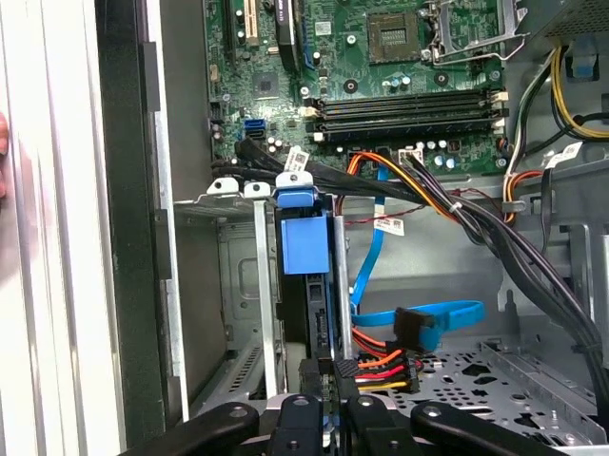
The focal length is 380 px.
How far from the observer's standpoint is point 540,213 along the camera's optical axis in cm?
25.7

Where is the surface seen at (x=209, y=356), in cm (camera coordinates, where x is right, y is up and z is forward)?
(-6.7, -9.0, 27.2)

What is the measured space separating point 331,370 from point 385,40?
0.902 ft

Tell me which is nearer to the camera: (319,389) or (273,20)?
(319,389)

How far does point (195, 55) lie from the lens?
29.1 cm

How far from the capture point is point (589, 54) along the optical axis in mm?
308

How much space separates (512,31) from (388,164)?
14.6 cm

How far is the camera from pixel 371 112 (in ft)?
1.005

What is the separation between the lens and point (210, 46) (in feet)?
1.052

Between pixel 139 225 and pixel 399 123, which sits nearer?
pixel 139 225

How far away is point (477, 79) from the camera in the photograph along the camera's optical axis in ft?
1.018

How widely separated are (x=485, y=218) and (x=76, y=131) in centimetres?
35.8

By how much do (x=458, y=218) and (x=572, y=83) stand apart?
0.178m

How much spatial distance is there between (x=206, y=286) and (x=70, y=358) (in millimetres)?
174

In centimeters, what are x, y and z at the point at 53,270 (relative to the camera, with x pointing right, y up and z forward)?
(-23.3, -3.6, 35.1)

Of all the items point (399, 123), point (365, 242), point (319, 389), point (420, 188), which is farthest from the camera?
point (365, 242)

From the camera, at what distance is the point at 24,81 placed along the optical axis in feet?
1.157

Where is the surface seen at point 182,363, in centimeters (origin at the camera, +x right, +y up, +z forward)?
(-5.5, -6.0, 17.1)

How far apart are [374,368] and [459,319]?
51mm

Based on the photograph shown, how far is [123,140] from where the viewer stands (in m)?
0.165

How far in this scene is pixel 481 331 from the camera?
0.328 meters

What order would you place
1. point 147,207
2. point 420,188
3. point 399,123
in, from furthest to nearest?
point 399,123, point 420,188, point 147,207

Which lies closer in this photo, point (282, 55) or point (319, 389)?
point (319, 389)
